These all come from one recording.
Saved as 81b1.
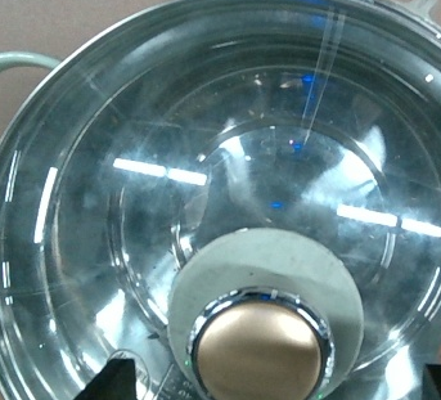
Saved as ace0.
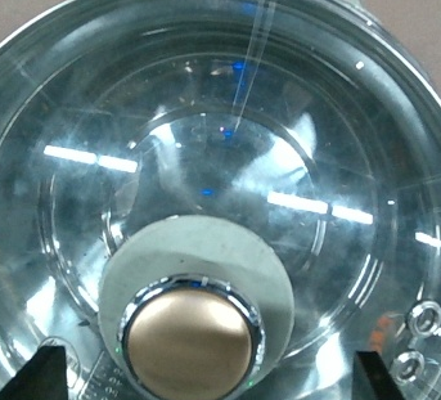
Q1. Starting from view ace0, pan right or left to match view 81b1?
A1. Left

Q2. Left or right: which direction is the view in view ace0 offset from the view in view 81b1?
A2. Right

